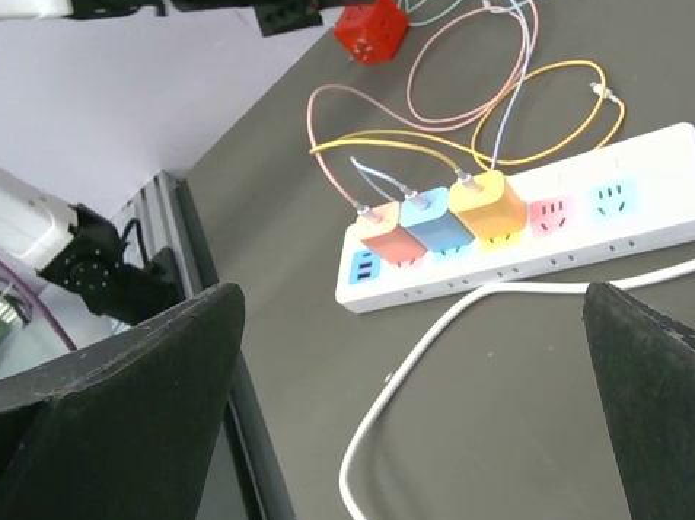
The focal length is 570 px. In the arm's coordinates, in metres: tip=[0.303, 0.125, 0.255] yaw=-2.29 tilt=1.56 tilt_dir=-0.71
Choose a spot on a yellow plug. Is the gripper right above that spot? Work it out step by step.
Yellow plug: pixel (487, 206)
Going straight down, the gripper lands at: (639, 493)
Error right in the picture ≈ -0.045 m
Error up in the picture ≈ 0.174 m
Picture right, in the arm's axes = (cos(yaw), sin(yaw)) = (cos(-2.29), sin(-2.29)) = (-0.659, -0.752)
Picture up, in the arm's axes = (-sin(yaw), cos(yaw)) = (0.752, -0.659)
Move = error right · picture right + error up · picture up = -0.045 · (-0.659, -0.752) + 0.174 · (0.752, -0.659) = (0.161, -0.081) m
Goal = tip + move = (0.303, 0.125) + (0.161, -0.081) = (0.464, 0.044) m
Distance to move = √(0.161² + (-0.081)²) = 0.180 m
Lined up (within 0.02 m)? 0.180 ≥ 0.02, so no
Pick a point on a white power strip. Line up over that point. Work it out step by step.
White power strip: pixel (635, 195)
Going straight down, the gripper lands at: (639, 493)
Error right in the picture ≈ 0.047 m
Error up in the picture ≈ 0.170 m
Picture right, in the arm's axes = (cos(yaw), sin(yaw)) = (cos(-2.29), sin(-2.29)) = (-0.659, -0.752)
Picture up, in the arm's axes = (-sin(yaw), cos(yaw)) = (0.752, -0.659)
Move = error right · picture right + error up · picture up = 0.047 · (-0.659, -0.752) + 0.170 · (0.752, -0.659) = (0.097, -0.147) m
Goal = tip + move = (0.303, 0.125) + (0.097, -0.147) = (0.400, -0.022) m
Distance to move = √(0.097² + (-0.147)²) = 0.176 m
Lined up to begin with (within 0.02 m)? 0.176 ≥ 0.02, so no
